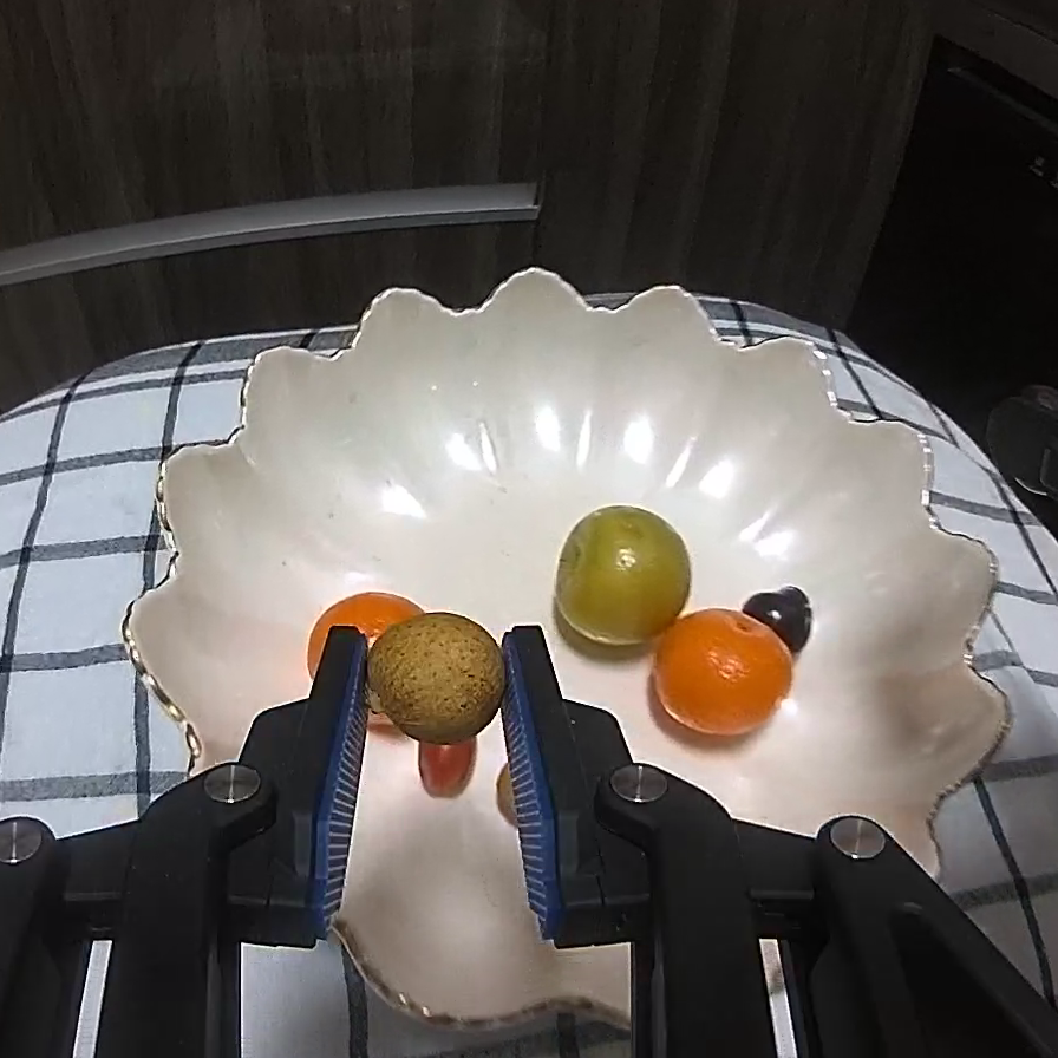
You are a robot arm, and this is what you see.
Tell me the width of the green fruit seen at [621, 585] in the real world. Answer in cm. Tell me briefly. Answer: 4.5 cm or so.
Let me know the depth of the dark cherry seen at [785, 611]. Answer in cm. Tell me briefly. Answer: Somewhere near 23.3 cm.
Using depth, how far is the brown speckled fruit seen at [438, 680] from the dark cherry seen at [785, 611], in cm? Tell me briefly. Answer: Roughly 17.8 cm.
